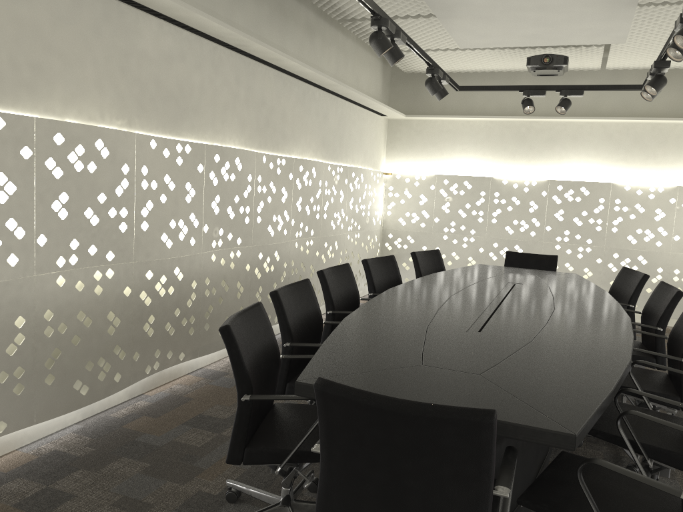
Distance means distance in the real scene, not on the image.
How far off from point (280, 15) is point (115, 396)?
113 inches

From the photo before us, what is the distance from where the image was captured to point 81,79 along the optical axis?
2.68m

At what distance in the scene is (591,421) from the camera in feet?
4.95

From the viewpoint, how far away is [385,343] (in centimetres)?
211

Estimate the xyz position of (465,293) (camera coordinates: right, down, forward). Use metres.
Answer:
(0.69, 0.21, 3.28)

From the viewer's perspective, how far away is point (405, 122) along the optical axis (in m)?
6.82

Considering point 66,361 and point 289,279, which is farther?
point 289,279

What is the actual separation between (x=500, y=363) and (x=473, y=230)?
15.4ft

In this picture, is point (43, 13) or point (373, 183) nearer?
point (43, 13)

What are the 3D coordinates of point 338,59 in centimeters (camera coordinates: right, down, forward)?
(-3, -179, 537)

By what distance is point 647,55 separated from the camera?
200 inches

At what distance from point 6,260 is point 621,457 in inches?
113

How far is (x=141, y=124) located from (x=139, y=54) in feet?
1.14

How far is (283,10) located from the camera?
4.35 m

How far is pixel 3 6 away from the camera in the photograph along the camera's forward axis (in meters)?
2.29

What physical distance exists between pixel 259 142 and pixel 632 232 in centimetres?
393

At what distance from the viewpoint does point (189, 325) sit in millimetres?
3538

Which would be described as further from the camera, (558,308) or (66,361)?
(558,308)

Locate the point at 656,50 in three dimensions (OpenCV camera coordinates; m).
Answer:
(2.63, -1.72, 4.94)

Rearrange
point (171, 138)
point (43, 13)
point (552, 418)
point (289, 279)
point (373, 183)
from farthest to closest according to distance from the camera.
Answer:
1. point (373, 183)
2. point (289, 279)
3. point (171, 138)
4. point (43, 13)
5. point (552, 418)

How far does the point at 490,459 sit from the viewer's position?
126cm

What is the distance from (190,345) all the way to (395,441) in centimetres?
249

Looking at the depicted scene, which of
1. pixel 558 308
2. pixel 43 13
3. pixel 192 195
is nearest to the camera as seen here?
pixel 43 13
